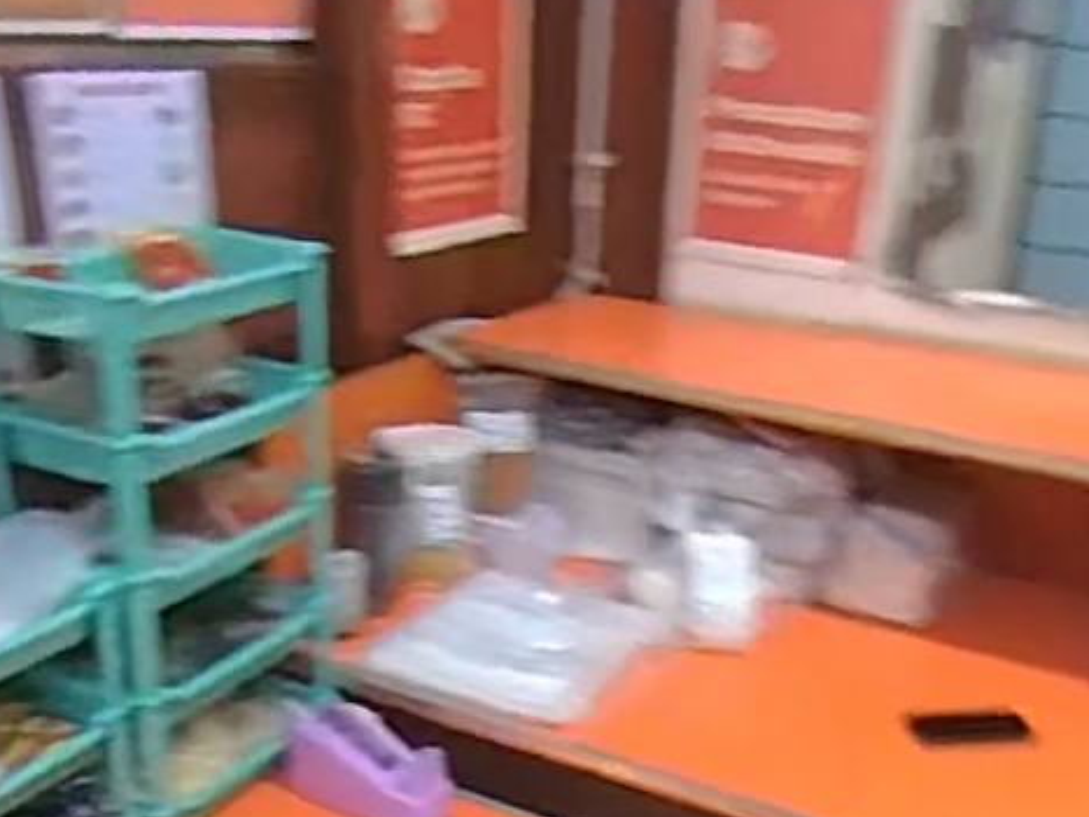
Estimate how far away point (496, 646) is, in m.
1.623
